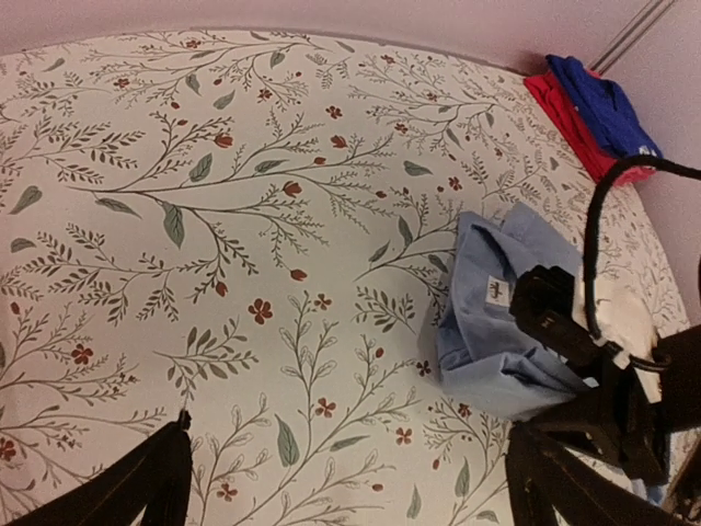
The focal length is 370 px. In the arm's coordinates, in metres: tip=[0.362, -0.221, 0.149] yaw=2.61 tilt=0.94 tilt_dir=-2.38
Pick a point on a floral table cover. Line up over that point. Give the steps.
Floral table cover: at (232, 205)
Going straight down, the gripper lands at: (268, 431)
Gap right in the picture ≈ -0.040 m
Gap up in the picture ≈ 0.161 m
Picture right, in the arm's axes = (cos(yaw), sin(yaw)) = (cos(2.61), sin(2.61)) = (-0.862, 0.507)
Picture up, in the arm's axes = (-sin(yaw), cos(yaw)) = (-0.507, -0.862)
Move = gap right * picture right + gap up * picture up = -0.040 * (-0.862, 0.507) + 0.161 * (-0.507, -0.862) = (-0.047, -0.159) m
Goal = tip + move = (0.362, -0.221) + (-0.047, -0.159) = (0.315, -0.380) m
Length of the move = sqrt((-0.047)^2 + (-0.159)^2) = 0.166 m
Lined up to begin with (within 0.02 m)? 0.166 >= 0.02, so no
